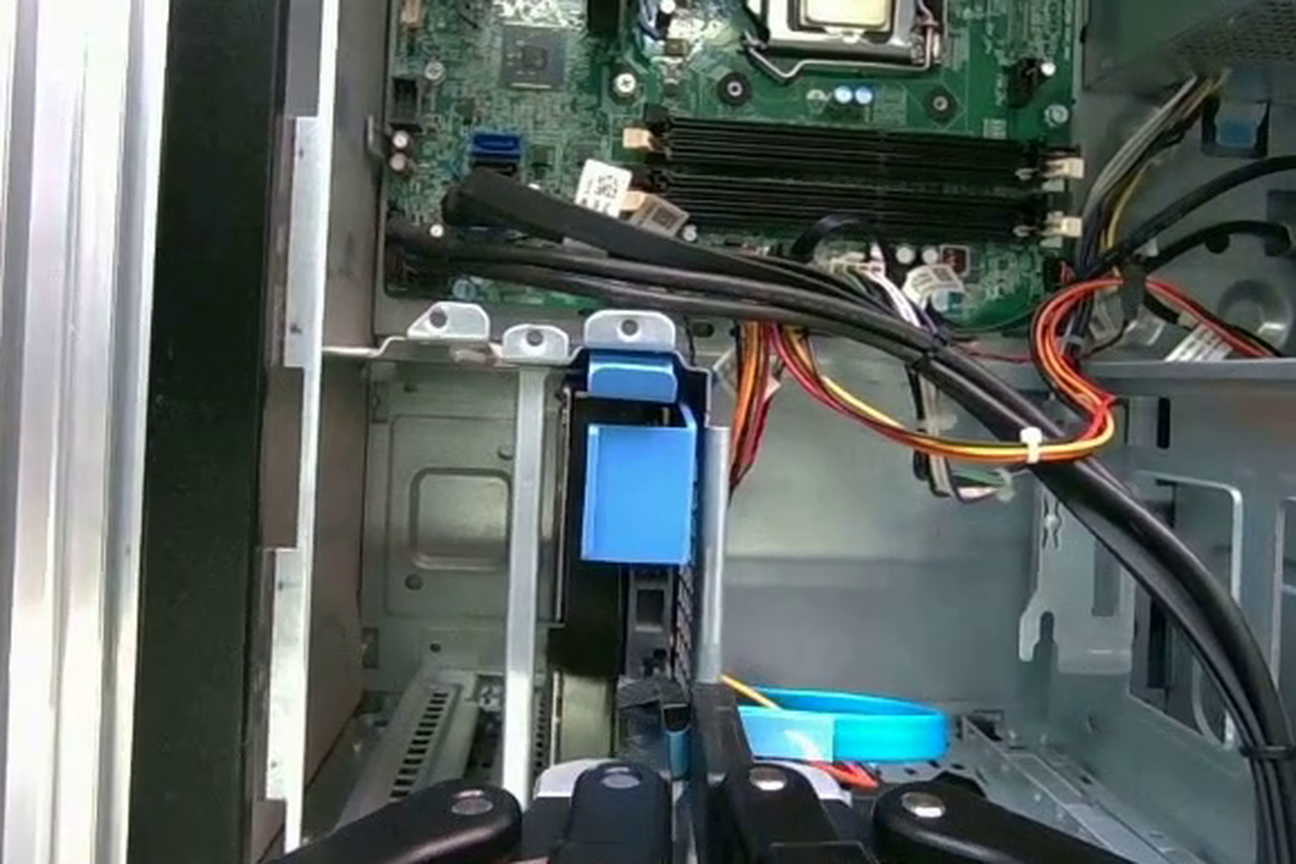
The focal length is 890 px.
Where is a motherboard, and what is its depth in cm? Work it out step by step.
Location: (730, 30)
Endpoints: (390, 58), (1071, 70)
Size in pixels = sqrt((1071 - 390)^2 + (70 - 58)^2) = 681 px
Actual size: about 24.6 cm
Depth = focal length * actual size / size in pixels = 890 * 24.6 / 681 = 32.1 cm
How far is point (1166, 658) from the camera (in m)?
0.322
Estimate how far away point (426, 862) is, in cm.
9.4
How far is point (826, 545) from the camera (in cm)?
33.2
